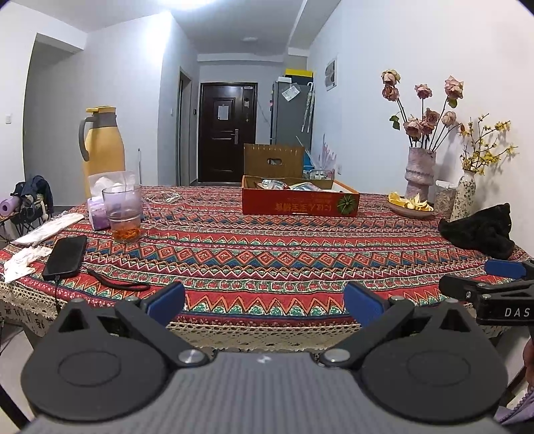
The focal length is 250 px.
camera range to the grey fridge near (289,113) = 124 inches
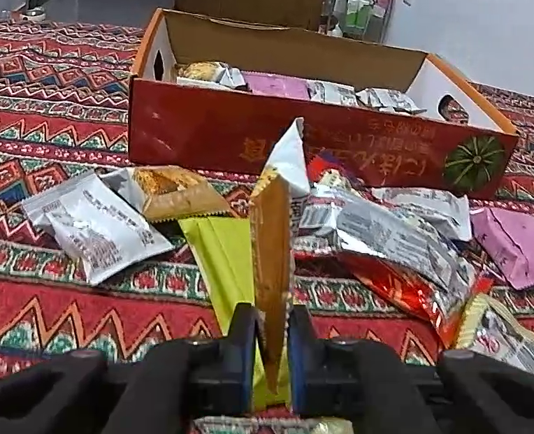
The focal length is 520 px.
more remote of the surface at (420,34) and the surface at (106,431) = the surface at (420,34)
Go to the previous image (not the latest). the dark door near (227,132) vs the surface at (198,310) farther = the dark door near (227,132)
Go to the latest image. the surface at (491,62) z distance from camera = 52 inches
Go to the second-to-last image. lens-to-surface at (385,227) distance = 24 inches
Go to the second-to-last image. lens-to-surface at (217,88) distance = 176 inches
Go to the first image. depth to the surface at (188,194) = 34 inches
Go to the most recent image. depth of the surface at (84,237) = 11 inches
